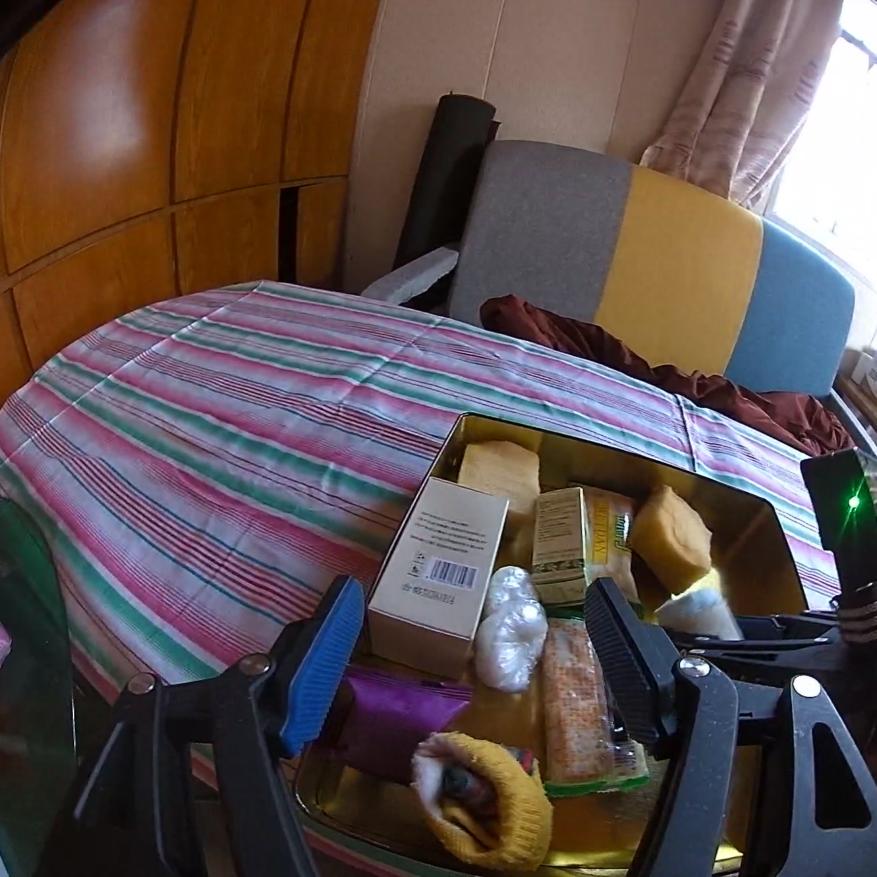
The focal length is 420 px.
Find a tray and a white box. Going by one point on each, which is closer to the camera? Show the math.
Tray: at (735, 516), depth ≈ 30.4 cm
White box: at (424, 610), depth ≈ 17.9 cm
Comparison: 17.9 < 30.4
Answer: white box
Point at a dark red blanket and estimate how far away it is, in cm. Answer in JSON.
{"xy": [795, 418], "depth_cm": 59.6}
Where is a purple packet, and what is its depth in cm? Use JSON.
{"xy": [394, 714], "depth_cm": 14.9}
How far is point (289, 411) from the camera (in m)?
0.356
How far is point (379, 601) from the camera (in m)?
0.179
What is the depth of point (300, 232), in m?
0.957
